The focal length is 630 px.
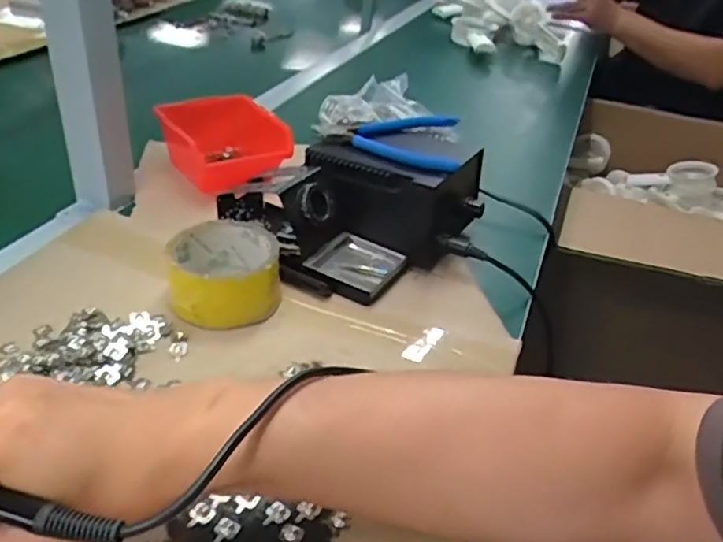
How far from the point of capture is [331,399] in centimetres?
31.2

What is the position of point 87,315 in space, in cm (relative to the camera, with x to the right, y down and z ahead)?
(-20.9, 3.4, 48.2)

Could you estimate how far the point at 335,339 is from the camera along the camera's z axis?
19.27 inches

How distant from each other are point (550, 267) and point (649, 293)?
0.155 metres

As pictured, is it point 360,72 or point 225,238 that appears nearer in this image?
point 225,238

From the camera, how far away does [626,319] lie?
0.936m

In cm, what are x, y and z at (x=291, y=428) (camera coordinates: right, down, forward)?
(-3.2, 7.3, 29.3)

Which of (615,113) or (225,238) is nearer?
(225,238)

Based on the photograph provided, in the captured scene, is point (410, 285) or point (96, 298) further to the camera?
point (410, 285)

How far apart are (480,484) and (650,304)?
2.302 ft

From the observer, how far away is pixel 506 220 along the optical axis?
2.196 ft

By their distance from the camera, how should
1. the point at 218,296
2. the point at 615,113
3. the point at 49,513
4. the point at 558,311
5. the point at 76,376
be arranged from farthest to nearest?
1. the point at 615,113
2. the point at 558,311
3. the point at 218,296
4. the point at 76,376
5. the point at 49,513

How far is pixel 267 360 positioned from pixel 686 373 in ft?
2.624

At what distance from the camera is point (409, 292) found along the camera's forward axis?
548 millimetres

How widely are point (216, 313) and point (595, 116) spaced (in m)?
1.189

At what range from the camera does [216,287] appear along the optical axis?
0.469m

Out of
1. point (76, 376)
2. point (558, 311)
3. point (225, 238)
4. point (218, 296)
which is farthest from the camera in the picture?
point (558, 311)

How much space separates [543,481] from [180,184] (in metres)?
0.509

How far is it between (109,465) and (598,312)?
2.652 ft

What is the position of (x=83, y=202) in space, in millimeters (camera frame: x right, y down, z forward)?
(-272, -67, 616)

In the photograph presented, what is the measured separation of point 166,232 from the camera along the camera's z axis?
59.4 centimetres

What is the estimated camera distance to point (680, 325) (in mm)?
936

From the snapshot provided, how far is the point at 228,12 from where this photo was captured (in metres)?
1.357
